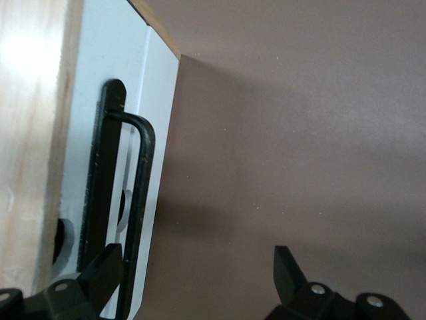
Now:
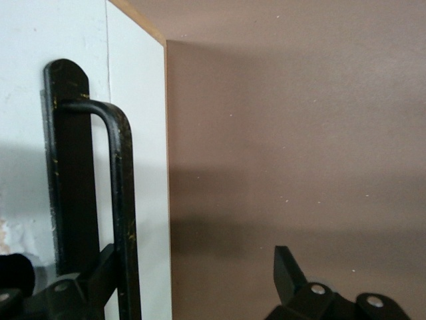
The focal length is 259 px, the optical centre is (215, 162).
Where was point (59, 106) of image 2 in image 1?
[107, 114]
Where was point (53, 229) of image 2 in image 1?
[85, 204]
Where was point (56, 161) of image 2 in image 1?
[97, 155]
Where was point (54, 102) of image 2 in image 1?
[105, 111]
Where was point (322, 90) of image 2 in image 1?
[301, 124]
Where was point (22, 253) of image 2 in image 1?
[65, 219]
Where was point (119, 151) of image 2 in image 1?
[146, 156]
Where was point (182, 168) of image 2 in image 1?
[174, 165]
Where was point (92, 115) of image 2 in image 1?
[126, 123]
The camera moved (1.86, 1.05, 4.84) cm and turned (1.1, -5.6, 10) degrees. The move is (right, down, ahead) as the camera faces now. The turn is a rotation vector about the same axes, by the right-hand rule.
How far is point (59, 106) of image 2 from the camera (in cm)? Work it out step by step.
Match in image 1: (107, 114)
Lens distortion: small
Without the rotation = (107, 114) rotated by (-1.1, 5.6, -10) degrees = (130, 137)
Disparity in x = 130 - 59 = 71 px
Pixels from centre = 130 - 215 = -85 px
Depth = (focal length × move right - pixels from centre × move ahead) / disparity = (259 × 1.86 - (-85) × 4.84) / 71 = (481.74 - (-411.4)) / 71 = 893.14 / 71 = 12.6 cm
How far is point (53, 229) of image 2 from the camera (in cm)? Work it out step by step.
Match in image 1: (85, 204)
Lens distortion: small
Without the rotation = (85, 204) rotated by (-1.1, 5.6, -10) degrees = (124, 226)
Disparity in x = 124 - 53 = 71 px
Pixels from centre = 124 - 215 = -91 px
Depth = (focal length × move right - pixels from centre × move ahead) / disparity = (259 × 1.86 - (-91) × 4.84) / 71 = (481.74 - (-440.44)) / 71 = 922.18 / 71 = 13.0 cm
